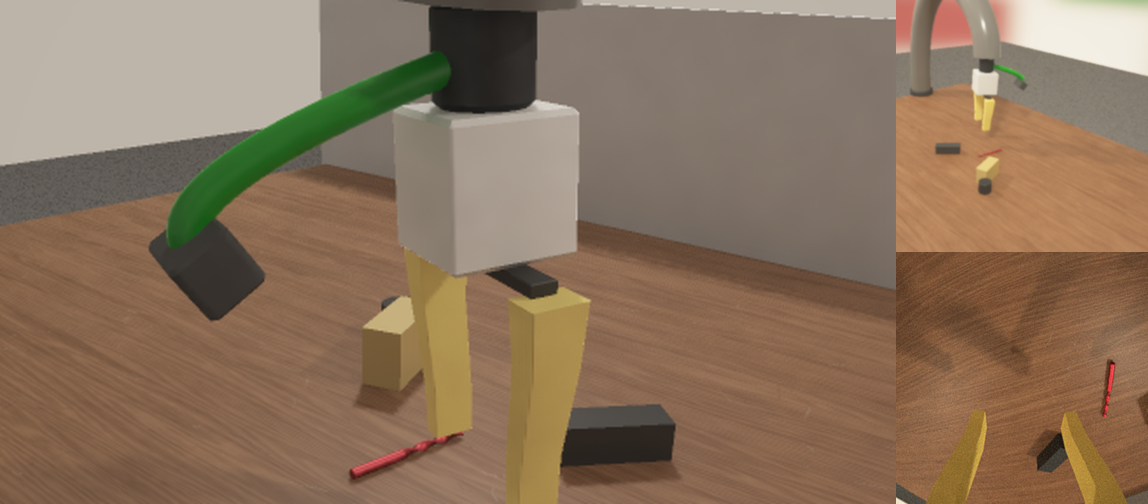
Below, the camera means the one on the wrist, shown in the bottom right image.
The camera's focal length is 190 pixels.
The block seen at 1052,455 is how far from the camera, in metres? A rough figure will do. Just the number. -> 0.23
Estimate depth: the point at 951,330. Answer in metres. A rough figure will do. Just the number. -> 0.15
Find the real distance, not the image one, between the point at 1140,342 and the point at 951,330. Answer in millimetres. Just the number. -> 181
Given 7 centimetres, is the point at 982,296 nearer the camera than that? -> no
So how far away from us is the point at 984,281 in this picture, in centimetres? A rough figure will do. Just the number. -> 13
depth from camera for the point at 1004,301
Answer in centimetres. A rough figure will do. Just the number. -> 14
